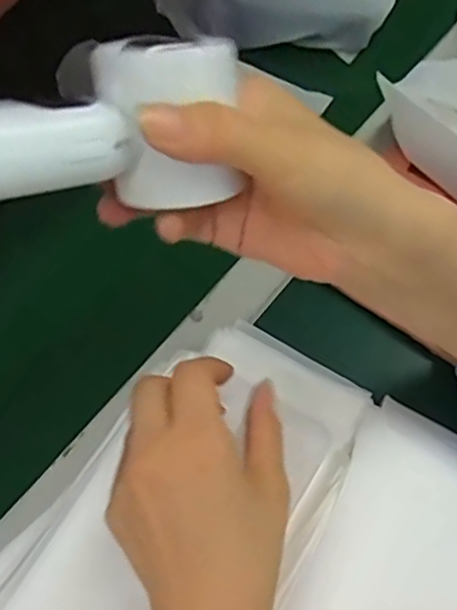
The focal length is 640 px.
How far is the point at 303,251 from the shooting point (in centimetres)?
28.6

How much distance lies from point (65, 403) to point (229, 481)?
1.081 ft

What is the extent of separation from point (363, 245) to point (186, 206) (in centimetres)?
7.7

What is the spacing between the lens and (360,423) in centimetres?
39.0

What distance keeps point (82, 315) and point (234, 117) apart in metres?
0.38

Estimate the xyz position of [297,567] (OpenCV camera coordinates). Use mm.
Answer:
(40, 153, 347)

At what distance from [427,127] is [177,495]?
1.088ft

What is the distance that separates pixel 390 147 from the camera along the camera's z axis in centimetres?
52.7

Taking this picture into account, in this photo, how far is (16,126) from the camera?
0.21 m

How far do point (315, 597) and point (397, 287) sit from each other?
18.2cm

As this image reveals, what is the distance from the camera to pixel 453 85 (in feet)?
1.60

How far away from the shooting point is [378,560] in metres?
0.35

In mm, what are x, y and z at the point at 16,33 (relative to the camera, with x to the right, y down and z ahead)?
(-204, -259, 701)

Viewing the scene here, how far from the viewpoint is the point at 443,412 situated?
1.370 feet

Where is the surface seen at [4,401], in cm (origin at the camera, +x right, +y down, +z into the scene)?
(-18.7, 8.7, 55.4)

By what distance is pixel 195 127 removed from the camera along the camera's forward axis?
237 millimetres

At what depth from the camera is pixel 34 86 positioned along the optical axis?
28.43 inches
